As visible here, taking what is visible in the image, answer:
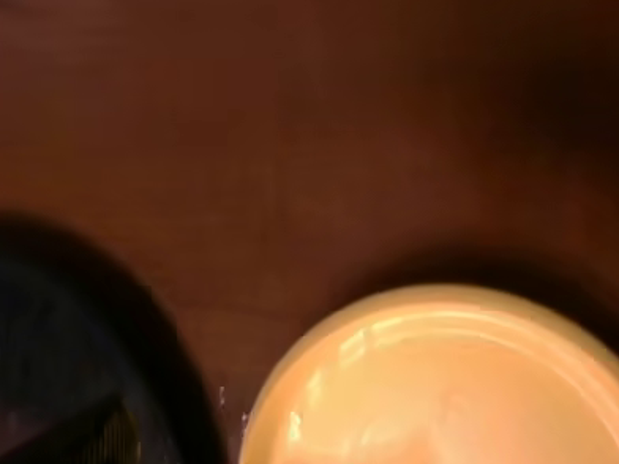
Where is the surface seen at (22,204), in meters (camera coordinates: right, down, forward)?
(-0.174, -0.017, 0.338)

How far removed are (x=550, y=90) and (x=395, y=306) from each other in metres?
0.128

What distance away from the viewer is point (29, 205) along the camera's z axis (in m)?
0.336

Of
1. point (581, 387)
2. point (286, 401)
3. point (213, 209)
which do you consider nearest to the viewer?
point (581, 387)

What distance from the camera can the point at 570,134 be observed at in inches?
8.98

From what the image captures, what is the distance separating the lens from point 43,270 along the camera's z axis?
1.027 ft

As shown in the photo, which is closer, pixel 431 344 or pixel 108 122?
pixel 431 344

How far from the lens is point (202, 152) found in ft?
0.975

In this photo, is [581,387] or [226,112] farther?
[226,112]

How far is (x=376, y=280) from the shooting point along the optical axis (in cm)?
25.3

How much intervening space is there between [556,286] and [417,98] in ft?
0.377

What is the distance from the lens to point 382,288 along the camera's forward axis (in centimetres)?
25.1

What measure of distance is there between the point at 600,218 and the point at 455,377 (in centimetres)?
9.8

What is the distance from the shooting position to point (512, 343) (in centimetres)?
21.0

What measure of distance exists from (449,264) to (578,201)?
0.067 meters

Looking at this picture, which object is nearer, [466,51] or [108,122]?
[466,51]

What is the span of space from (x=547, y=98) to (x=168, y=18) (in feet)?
0.727

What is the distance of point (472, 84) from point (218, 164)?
143 mm

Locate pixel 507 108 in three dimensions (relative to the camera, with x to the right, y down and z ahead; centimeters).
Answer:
(9.7, -6.1, 24.0)

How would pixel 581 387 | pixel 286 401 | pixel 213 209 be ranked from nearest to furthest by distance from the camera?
pixel 581 387, pixel 286 401, pixel 213 209

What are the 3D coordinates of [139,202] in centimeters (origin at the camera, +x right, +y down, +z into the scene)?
(-9.6, -1.7, 30.8)

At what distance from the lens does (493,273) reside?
23.3 cm

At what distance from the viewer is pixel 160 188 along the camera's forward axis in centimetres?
30.5
